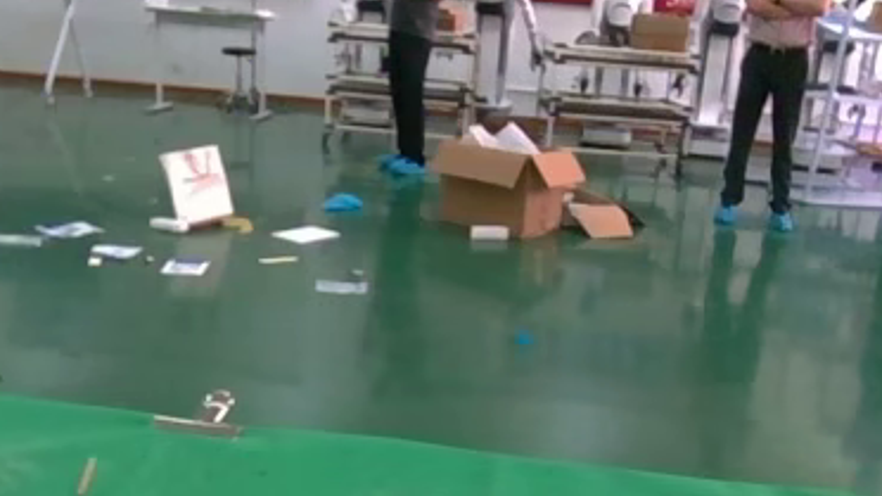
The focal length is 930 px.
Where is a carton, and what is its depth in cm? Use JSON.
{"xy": [494, 186], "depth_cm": 424.1}
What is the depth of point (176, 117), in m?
5.694
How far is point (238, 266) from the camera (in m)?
3.574
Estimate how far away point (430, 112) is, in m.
5.619
